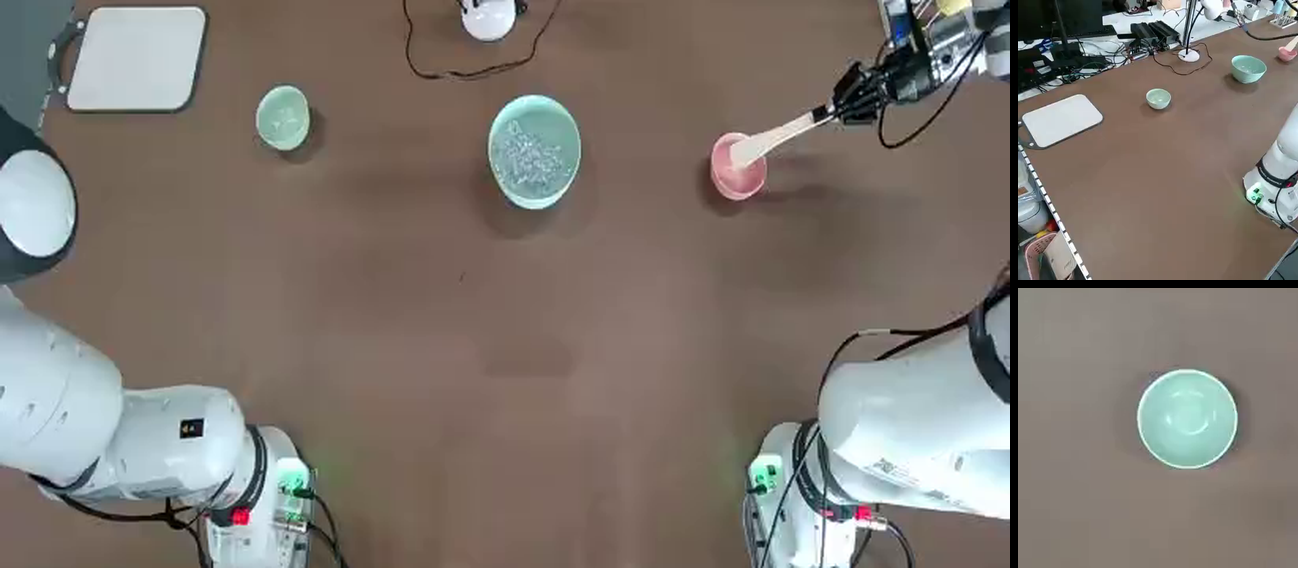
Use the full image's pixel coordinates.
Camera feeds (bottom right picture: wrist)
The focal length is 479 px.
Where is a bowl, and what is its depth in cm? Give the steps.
Position in the image: (1186, 420)
Endpoints: (1136, 419), (1238, 419)
Apparent size = 1238 - 1136 = 102 px
True size ~ 12.7 cm
Depth = focal length * true size / apparent size = 479 * 12.7 / 102 = 59.6 cm
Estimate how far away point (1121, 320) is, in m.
0.616
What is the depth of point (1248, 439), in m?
0.636
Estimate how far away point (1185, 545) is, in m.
0.656
